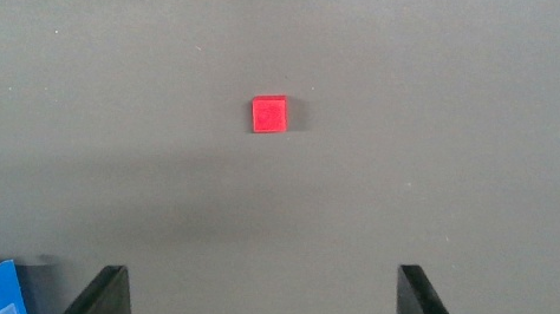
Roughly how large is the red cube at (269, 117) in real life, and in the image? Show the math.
Real span ≈ 4.3 cm
Edge pixels: (269, 96), (269, 132)
Apparent span = 132 - 96 = 36 px
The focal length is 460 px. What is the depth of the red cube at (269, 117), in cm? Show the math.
Distance from the camera = focal length × real span / apparent span = 460 × 4.3 / 36 = 54.9 cm
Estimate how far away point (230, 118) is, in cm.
54.8
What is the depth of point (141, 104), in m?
0.549
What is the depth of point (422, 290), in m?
0.129
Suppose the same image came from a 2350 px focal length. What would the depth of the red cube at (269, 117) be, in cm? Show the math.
Distance from the camera = focal length × real span / apparent span = 2350 × 4.3 / 36 = 280.7 cm
